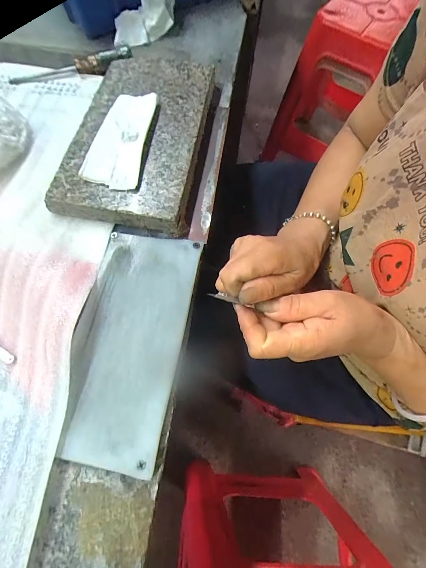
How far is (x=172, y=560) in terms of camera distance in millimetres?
578

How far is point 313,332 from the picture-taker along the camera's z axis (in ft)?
0.702

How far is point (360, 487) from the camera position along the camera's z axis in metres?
0.760

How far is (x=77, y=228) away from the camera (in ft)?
0.941

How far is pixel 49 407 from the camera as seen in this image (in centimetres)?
21.5

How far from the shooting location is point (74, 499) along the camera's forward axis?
20.4 centimetres

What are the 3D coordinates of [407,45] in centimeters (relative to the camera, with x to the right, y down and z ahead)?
(17.0, -20.8, 24.2)

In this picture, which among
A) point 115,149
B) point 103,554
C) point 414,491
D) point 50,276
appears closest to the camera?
point 103,554

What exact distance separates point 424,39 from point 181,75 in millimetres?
258

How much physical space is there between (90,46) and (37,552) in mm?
634

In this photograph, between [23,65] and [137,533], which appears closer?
[137,533]

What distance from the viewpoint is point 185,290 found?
257 millimetres

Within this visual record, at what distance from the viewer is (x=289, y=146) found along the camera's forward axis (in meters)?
1.135

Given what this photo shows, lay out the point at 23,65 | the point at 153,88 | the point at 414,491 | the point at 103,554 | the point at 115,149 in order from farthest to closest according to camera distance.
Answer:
the point at 414,491 > the point at 23,65 > the point at 153,88 > the point at 115,149 > the point at 103,554

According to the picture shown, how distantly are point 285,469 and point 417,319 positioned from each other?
2.505 ft

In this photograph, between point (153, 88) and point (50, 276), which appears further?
point (153, 88)

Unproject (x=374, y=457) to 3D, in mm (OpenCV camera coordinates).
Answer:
(463, 498, 796)

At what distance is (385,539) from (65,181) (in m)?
1.066

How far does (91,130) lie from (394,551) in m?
1.127

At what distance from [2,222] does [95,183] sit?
0.105m

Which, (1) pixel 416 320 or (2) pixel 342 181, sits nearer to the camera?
(1) pixel 416 320

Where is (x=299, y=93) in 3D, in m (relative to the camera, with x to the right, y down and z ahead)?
(0.280, -0.620, 0.901)

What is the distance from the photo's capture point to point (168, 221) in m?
0.269
